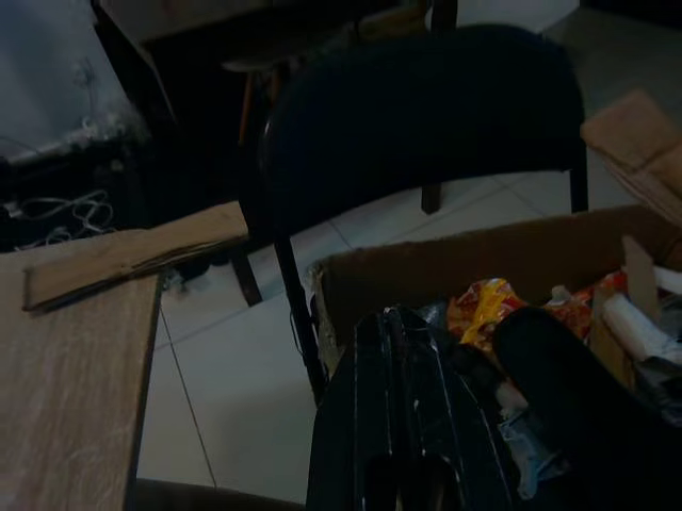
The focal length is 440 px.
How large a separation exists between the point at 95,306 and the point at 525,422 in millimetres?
397

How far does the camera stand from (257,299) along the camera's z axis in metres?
1.142

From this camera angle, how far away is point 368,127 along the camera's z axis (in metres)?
0.529

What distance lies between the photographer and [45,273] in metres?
0.291

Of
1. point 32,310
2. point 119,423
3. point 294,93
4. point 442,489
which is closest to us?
point 442,489

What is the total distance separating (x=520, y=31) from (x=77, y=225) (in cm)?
138.3

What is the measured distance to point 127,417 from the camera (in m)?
0.213

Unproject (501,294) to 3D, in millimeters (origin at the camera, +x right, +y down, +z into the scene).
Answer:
(167, 41, 489)

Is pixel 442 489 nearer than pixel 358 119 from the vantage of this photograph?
Yes

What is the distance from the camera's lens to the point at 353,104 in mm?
516

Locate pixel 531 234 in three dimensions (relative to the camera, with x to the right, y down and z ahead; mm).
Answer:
(216, -27, 528)

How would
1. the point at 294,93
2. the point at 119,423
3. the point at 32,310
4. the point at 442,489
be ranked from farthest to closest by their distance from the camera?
the point at 294,93 > the point at 32,310 > the point at 119,423 > the point at 442,489

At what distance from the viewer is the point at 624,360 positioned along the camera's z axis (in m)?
0.477

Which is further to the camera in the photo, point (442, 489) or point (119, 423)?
point (119, 423)

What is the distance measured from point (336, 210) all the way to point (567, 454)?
1.173 feet

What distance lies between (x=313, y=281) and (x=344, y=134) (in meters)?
0.181

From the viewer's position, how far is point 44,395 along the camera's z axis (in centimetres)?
22.7

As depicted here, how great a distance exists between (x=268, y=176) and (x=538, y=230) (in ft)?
1.075

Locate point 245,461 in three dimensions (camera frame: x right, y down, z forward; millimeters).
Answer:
(-210, 411, 884)

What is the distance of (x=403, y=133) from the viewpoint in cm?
54.1

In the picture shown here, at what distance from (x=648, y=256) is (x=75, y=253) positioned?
60.0cm

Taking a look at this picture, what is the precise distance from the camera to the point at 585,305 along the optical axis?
522 mm

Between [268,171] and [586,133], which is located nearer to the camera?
[586,133]
